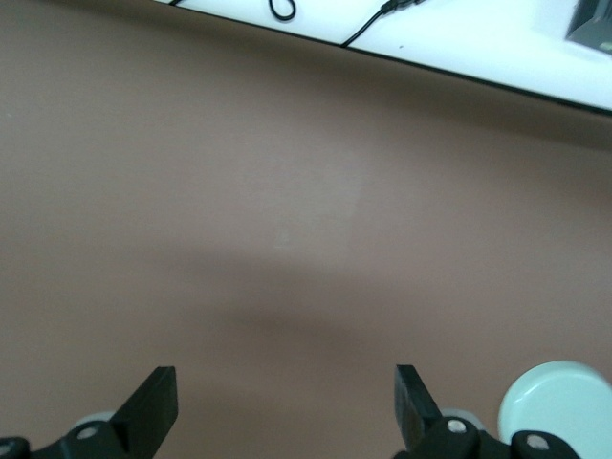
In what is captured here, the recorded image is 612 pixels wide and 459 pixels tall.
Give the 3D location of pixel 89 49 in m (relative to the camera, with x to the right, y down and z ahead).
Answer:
(-0.309, -0.260, 0.517)

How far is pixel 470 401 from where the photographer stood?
556 mm

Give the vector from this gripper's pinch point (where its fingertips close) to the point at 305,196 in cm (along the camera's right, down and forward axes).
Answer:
(0.5, -11.6, 37.1)

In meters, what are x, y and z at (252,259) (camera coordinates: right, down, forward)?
(-0.081, 0.038, 0.539)

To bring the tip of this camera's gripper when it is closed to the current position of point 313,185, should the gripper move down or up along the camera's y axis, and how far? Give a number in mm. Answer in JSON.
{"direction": "up", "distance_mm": 131}

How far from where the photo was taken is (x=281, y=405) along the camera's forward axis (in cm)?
55.2

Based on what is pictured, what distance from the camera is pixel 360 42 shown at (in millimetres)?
526

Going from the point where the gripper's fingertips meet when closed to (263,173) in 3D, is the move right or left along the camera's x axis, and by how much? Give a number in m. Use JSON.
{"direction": "left", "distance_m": 0.055}

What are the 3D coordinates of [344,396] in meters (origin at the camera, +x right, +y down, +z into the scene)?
(0.053, 0.244, 0.552)

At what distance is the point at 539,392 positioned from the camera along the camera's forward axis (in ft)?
1.779

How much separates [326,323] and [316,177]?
0.214m

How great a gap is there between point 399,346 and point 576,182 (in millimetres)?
355

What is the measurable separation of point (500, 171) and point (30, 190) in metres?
0.681

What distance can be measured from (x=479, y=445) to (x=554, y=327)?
1.847 ft

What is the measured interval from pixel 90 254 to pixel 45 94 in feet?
0.773

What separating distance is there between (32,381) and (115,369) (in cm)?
12.4

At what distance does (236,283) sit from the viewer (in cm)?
54.0

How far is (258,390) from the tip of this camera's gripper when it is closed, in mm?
427

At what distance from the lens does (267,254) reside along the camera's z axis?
0.539 meters

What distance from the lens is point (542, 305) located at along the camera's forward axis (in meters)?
0.549

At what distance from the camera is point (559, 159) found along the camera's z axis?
21.16 inches

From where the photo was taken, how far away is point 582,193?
540 millimetres
